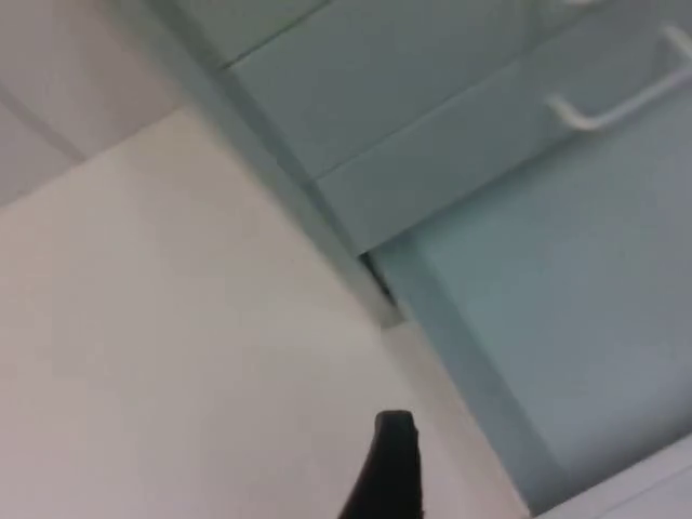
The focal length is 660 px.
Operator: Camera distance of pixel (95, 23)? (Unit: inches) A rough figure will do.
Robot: Approximately 20 in.
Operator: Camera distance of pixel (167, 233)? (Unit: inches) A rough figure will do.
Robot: Approximately 22 in.
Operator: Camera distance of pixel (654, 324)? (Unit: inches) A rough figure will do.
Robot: Approximately 16 in.
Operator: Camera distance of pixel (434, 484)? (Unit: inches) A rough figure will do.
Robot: Approximately 16 in.
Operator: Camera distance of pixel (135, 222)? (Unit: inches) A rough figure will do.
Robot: Approximately 22 in.
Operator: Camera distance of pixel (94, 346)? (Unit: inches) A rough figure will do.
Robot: Approximately 21 in.
